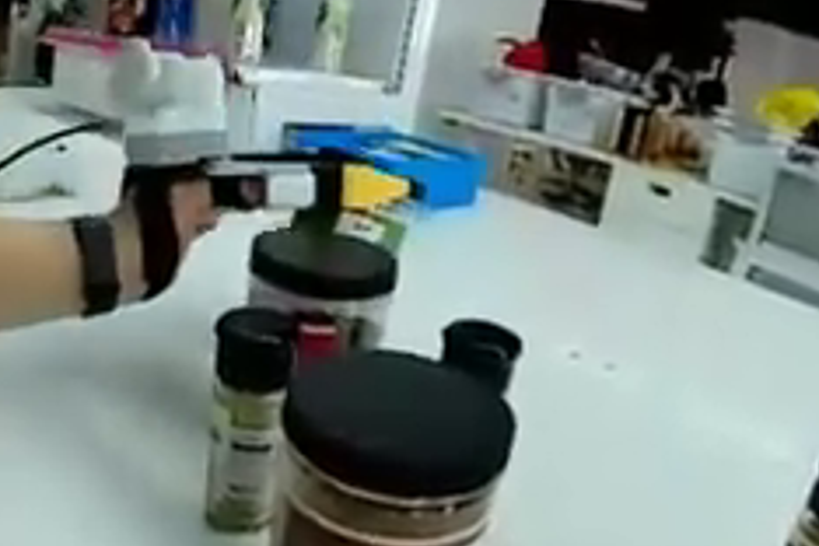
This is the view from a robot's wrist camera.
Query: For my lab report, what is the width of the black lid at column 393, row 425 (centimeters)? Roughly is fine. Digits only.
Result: 8
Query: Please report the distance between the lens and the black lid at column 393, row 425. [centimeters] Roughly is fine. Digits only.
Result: 25
